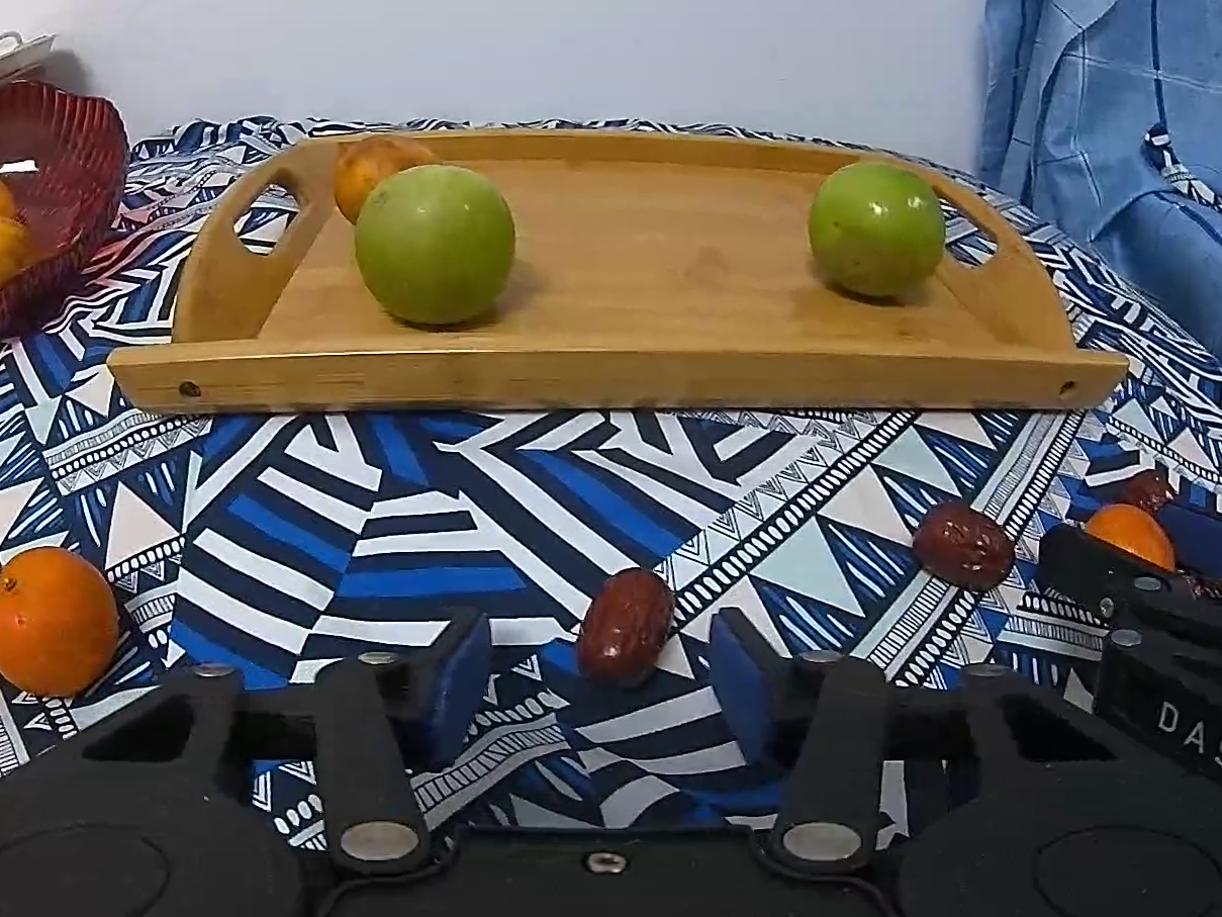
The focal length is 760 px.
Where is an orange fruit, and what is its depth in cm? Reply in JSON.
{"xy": [50, 622], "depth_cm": 14.5}
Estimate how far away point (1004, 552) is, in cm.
19.3
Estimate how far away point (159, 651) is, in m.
0.171
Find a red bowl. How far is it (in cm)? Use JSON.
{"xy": [55, 147], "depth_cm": 35.4}
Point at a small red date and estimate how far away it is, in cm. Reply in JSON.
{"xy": [628, 617], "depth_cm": 17.1}
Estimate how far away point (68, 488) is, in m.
0.212
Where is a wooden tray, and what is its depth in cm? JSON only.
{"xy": [661, 275], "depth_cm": 31.3}
